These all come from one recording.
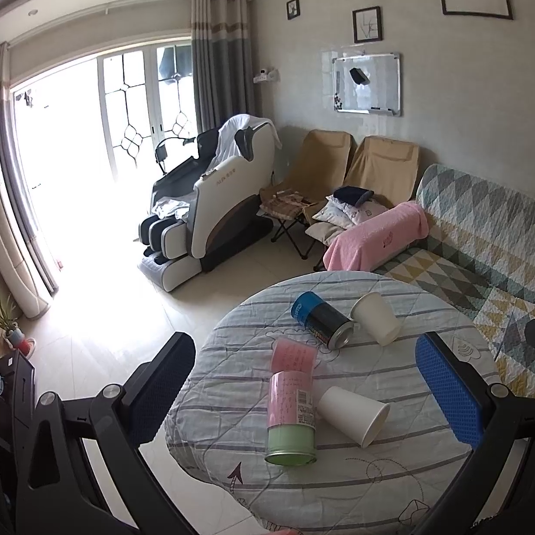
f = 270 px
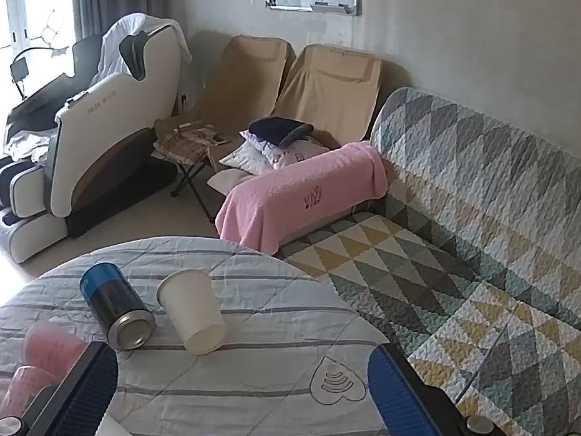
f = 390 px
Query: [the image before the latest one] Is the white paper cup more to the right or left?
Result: Right
